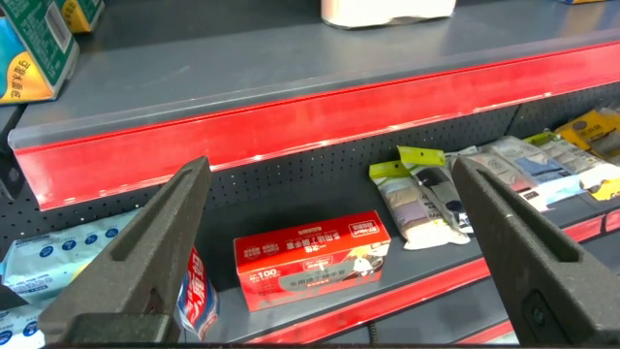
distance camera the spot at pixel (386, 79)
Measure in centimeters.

About 24.5 centimeters from the camera.

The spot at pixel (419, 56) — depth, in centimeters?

I'd say 27.0 centimeters.

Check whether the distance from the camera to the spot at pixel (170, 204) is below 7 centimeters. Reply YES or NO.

NO

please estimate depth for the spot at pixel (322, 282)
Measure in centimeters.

52.6 centimeters.

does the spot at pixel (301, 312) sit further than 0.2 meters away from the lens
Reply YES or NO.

YES

